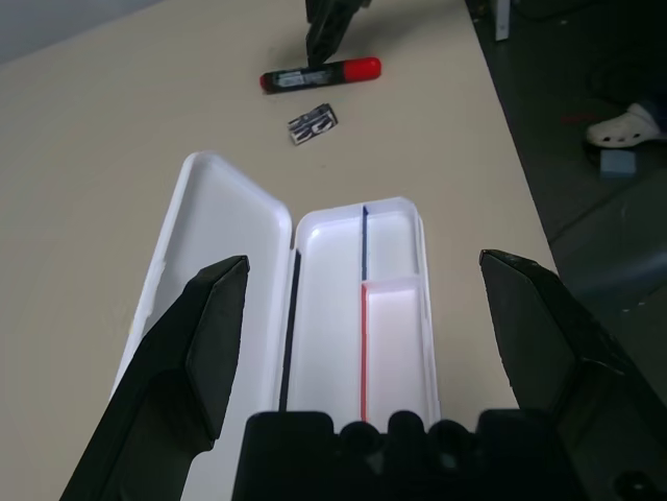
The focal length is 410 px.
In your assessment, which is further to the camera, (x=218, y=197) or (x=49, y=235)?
(x=49, y=235)

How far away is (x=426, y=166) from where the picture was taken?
0.30m

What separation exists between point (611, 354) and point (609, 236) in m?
0.37

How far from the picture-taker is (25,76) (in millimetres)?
643

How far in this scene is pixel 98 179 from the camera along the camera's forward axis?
419 millimetres

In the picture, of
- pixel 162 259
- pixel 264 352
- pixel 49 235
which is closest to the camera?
pixel 162 259

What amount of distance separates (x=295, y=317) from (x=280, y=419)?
0.643 feet

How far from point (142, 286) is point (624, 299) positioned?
1.421 ft

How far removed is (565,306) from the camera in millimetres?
83

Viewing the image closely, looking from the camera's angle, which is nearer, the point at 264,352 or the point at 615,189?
the point at 264,352

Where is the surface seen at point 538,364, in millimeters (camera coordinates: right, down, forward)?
(43, 23, 85)

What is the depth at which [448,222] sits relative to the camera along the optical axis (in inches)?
10.68

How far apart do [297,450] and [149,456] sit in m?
0.03

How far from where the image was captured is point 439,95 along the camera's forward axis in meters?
0.34

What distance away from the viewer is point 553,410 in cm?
7.9

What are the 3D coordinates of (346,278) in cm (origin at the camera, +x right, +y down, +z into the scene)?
(0.8, 1.6, 26.8)

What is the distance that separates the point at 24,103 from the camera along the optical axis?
23.03 inches

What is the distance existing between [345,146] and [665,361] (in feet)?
2.98

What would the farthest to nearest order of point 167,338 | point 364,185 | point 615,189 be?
point 615,189 → point 364,185 → point 167,338

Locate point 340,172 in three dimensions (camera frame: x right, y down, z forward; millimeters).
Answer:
(5, -64, 325)

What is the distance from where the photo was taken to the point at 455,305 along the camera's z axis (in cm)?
24.0

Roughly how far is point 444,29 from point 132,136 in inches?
13.46

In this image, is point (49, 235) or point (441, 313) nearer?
point (441, 313)
